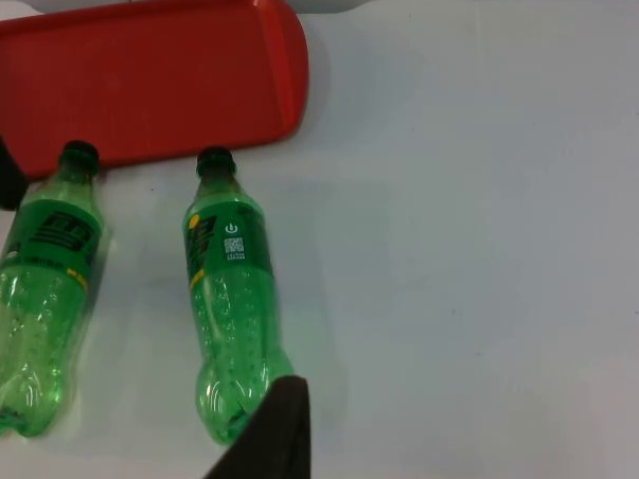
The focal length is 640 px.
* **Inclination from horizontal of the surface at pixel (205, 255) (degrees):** 27 degrees
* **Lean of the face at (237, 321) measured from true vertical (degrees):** 79 degrees
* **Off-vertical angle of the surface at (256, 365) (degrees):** 59 degrees
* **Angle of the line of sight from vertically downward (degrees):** 40 degrees
